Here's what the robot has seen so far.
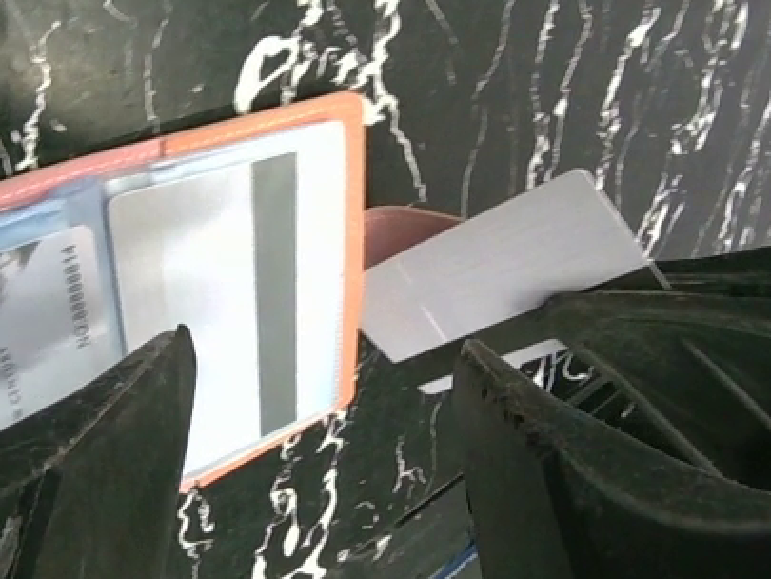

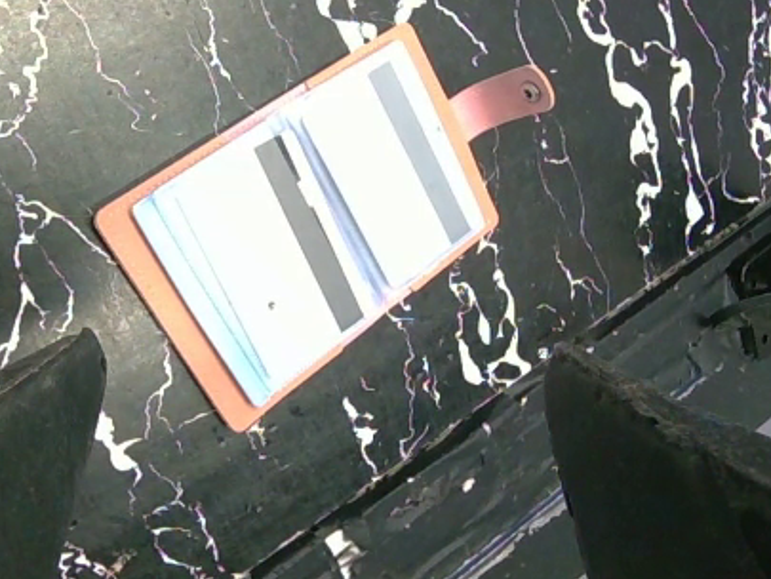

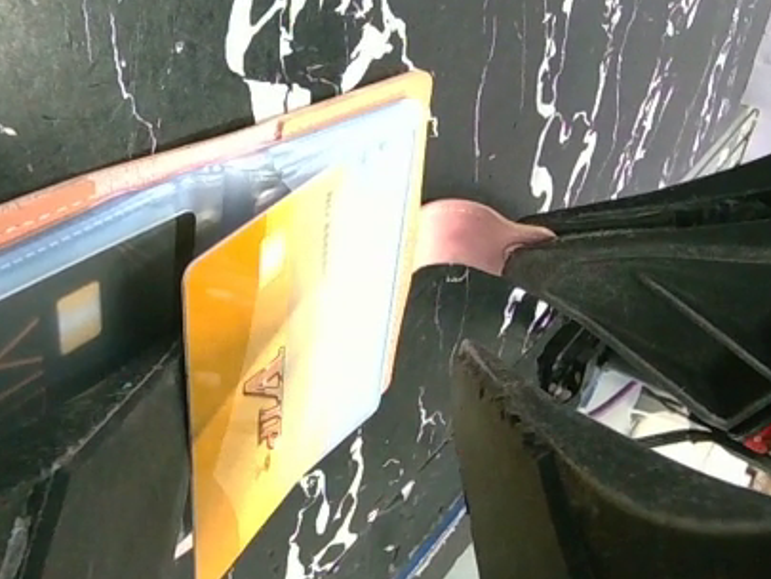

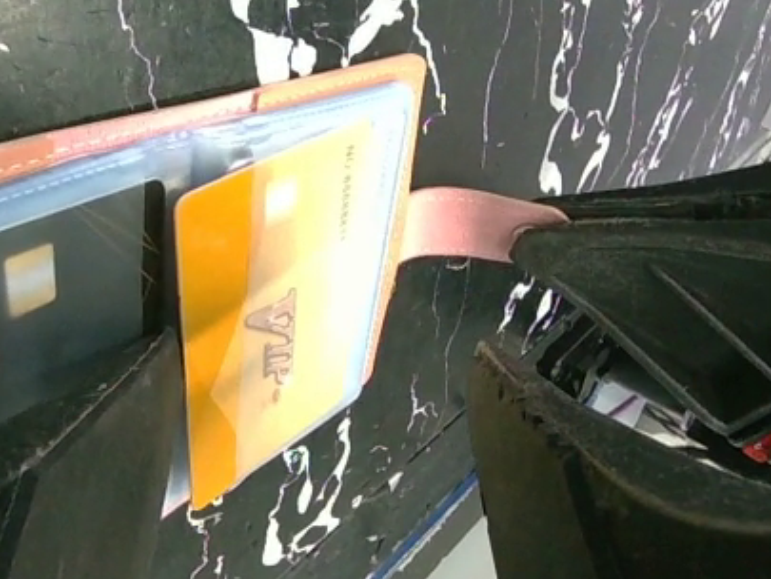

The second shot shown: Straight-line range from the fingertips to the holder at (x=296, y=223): 0.154 meters.
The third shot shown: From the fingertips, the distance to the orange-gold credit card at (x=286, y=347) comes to 0.016 meters.
